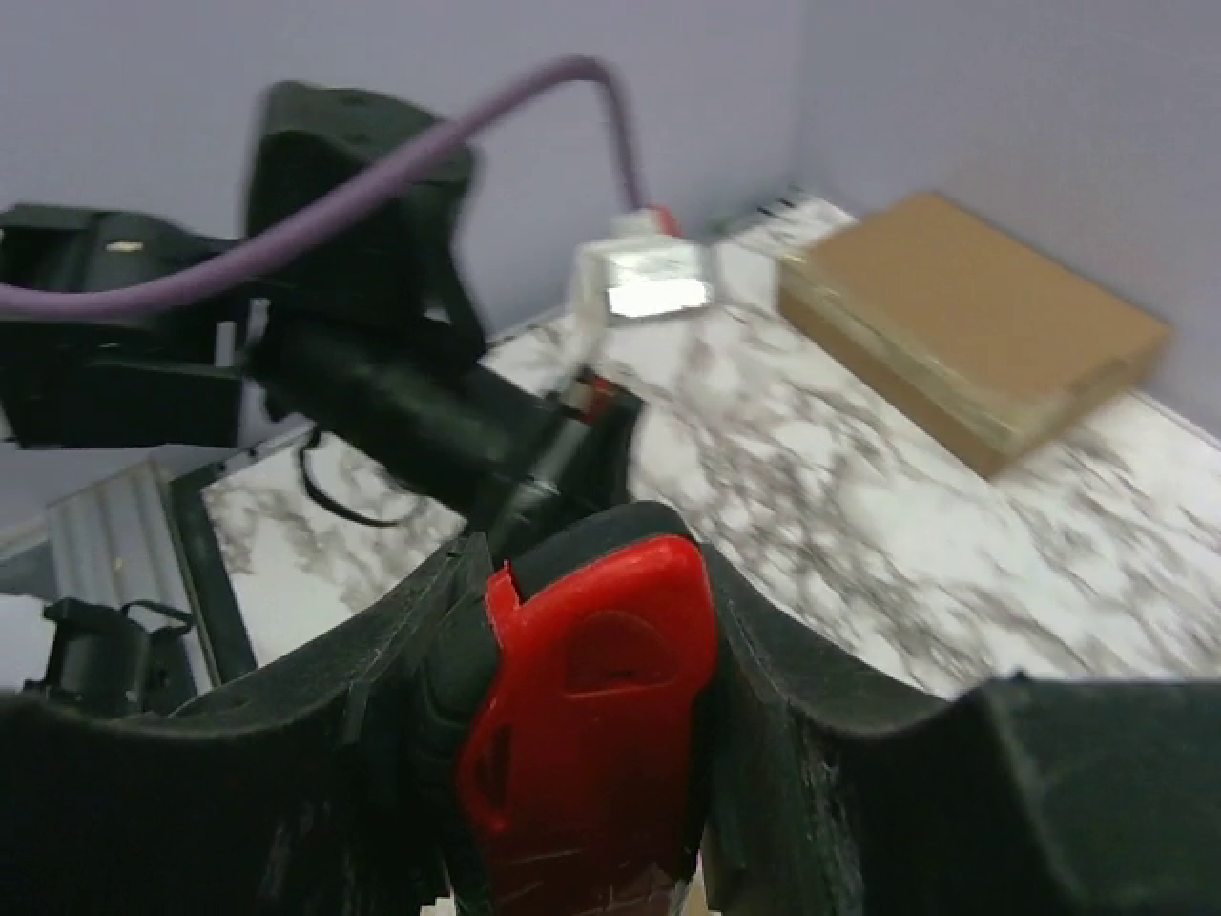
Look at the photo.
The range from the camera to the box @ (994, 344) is 23.1 inches.
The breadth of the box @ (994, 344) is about 10.2 inches.
